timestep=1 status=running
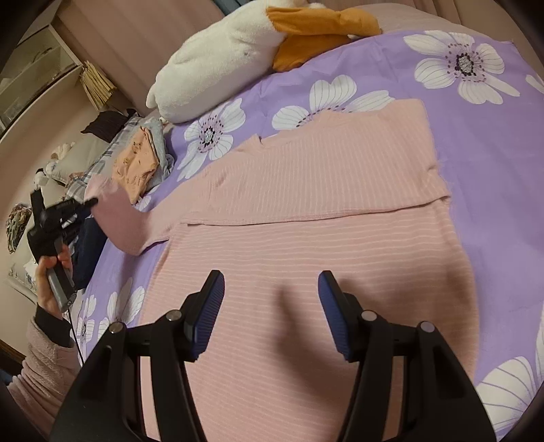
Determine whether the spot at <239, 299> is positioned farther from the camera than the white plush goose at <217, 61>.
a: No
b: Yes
a: No
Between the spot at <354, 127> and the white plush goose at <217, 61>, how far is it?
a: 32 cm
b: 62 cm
a: 32 cm
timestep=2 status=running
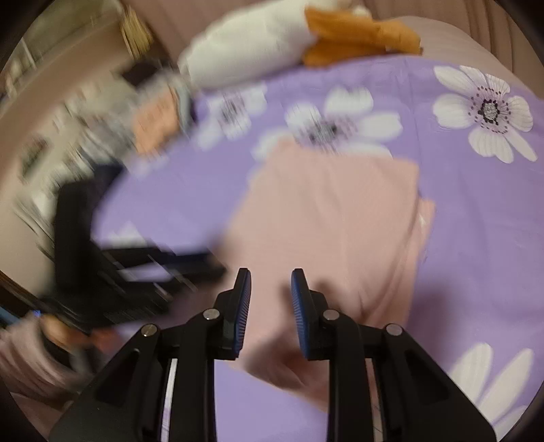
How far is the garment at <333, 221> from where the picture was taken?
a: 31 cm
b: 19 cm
b: 19 cm
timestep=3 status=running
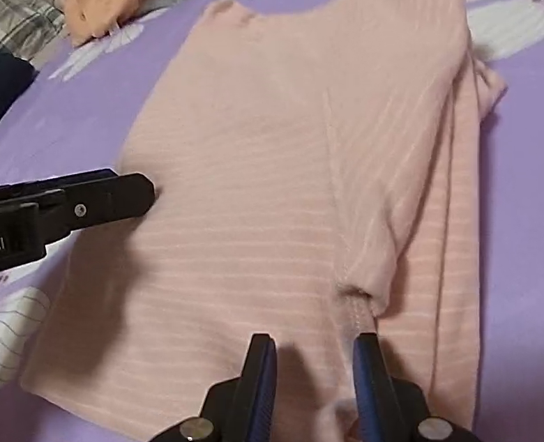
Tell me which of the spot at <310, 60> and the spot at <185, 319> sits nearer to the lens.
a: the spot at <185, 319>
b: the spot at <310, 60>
a: the spot at <185, 319>
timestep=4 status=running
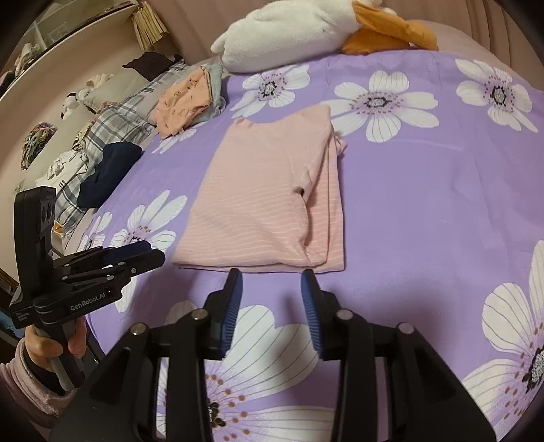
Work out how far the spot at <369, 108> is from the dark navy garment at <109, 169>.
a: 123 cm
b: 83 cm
b: 83 cm
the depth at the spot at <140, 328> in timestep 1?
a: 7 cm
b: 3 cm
a: 7 cm
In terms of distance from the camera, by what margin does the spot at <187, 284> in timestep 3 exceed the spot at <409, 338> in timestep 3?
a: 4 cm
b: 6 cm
a: 4 cm
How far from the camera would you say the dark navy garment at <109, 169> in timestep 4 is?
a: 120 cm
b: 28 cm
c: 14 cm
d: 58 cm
d: 58 cm
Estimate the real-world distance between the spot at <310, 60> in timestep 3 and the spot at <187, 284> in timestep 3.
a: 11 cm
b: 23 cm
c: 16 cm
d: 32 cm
a: 11 cm
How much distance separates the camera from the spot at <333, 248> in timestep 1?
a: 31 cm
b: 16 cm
b: 16 cm
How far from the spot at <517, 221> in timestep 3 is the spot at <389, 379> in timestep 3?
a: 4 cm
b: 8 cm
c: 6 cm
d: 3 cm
b: 8 cm
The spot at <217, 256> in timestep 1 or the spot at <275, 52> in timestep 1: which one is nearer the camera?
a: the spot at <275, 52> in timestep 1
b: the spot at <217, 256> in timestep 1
b: the spot at <217, 256> in timestep 1
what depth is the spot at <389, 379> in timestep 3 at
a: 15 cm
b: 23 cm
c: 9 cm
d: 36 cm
c: 9 cm
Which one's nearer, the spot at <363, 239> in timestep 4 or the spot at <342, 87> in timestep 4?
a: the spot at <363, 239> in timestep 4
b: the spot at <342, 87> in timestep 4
a: the spot at <363, 239> in timestep 4
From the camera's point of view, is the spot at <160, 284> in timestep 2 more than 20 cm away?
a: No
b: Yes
a: No
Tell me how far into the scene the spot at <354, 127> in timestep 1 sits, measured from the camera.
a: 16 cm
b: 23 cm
b: 23 cm
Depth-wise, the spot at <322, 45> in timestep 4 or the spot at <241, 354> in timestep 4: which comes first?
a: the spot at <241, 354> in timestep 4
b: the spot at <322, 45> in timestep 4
a: the spot at <241, 354> in timestep 4
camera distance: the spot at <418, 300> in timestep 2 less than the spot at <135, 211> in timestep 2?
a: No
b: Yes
b: Yes
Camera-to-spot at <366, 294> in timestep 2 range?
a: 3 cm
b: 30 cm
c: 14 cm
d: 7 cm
c: 14 cm
